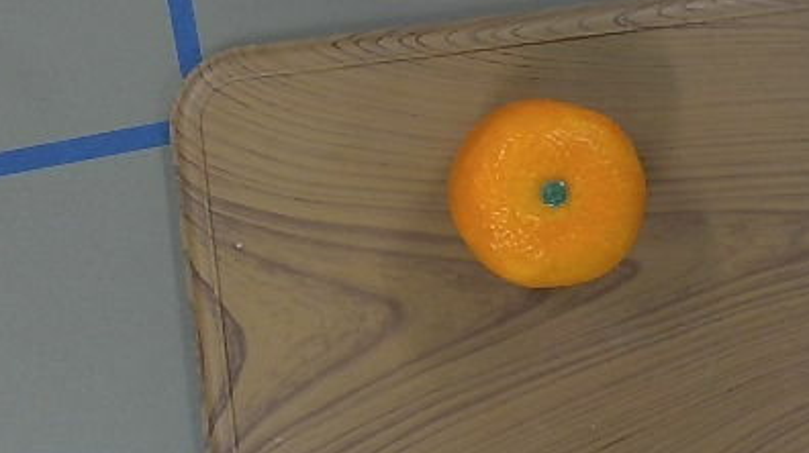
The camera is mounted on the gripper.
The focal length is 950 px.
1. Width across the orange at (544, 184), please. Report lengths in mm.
69 millimetres
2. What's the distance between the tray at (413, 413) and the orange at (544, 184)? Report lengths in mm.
110 millimetres
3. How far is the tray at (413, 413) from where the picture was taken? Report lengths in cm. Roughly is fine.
37 centimetres
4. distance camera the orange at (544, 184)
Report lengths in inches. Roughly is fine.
13 inches
